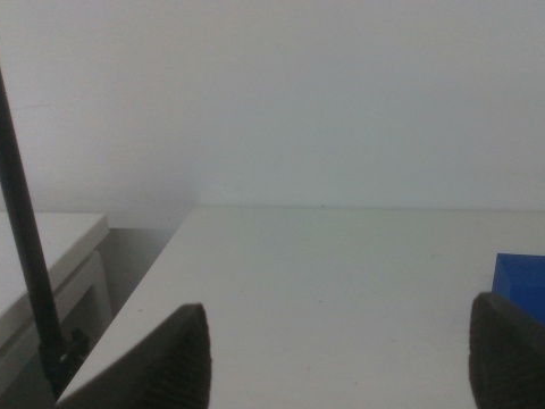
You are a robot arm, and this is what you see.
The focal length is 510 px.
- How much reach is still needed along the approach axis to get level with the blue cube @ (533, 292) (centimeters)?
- 23 cm.
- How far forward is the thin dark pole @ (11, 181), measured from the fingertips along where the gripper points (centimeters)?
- 32 cm.
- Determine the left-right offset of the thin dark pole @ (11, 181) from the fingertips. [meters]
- 0.27 m left.
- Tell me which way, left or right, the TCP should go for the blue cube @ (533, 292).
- Right.
